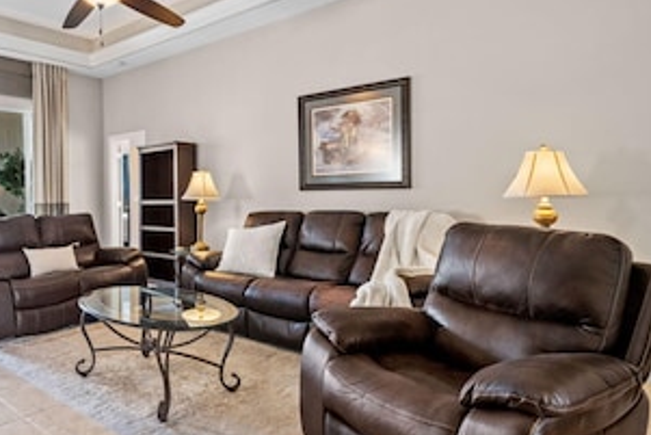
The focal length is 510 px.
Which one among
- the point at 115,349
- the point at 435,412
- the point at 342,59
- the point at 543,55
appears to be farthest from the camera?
the point at 342,59

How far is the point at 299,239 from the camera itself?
4402mm

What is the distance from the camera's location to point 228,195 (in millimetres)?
5304

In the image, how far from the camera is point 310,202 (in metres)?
4.79

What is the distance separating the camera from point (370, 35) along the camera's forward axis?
4354 millimetres

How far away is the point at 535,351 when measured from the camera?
2.16 meters

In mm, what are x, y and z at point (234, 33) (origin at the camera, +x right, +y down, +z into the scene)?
(-998, -1915, 5106)

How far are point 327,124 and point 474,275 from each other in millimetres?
2494

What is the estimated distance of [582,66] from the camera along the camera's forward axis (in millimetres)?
3589

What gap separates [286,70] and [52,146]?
3.17 meters

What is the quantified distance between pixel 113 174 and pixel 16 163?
155cm

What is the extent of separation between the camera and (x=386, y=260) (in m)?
3.87

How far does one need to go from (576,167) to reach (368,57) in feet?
5.67

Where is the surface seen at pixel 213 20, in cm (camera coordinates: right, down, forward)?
(-113, -191, 470)

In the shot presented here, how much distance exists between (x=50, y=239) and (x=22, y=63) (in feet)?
8.53

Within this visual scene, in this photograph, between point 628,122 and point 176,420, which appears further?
point 628,122

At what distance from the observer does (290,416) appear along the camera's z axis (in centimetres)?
267

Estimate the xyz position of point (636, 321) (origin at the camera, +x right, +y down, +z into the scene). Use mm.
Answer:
(1001, 344, 2063)

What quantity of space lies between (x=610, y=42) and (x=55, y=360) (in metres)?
4.05

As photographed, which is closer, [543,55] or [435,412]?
[435,412]

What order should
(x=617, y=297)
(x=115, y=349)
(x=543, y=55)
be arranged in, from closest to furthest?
(x=617, y=297)
(x=115, y=349)
(x=543, y=55)

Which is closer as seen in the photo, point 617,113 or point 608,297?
point 608,297

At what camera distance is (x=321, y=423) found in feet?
7.00
